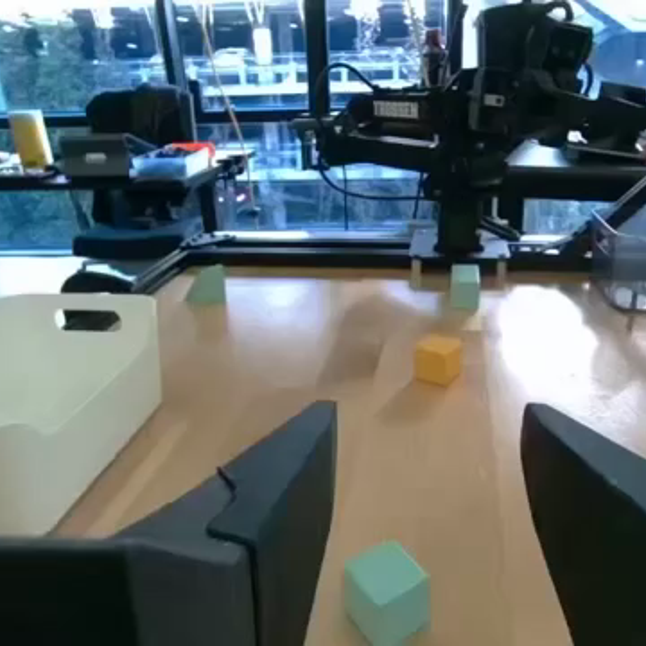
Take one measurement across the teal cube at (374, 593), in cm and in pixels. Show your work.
Actual size ≈ 3.9 cm
Opposite edges: (345, 593), (429, 593)
Size in the image = 429 − 345 = 84 px
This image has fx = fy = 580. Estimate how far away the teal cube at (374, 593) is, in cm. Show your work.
Distance from the camera = focal length × actual size / size in the image = 580 × 3.9 / 84 = 26.9 cm
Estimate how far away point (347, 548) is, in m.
0.32
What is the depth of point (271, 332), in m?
0.59
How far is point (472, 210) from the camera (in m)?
0.72
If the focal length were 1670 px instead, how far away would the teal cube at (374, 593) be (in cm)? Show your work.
Distance from the camera = focal length × actual size / size in the image = 1670 × 3.9 / 84 = 77.5 cm
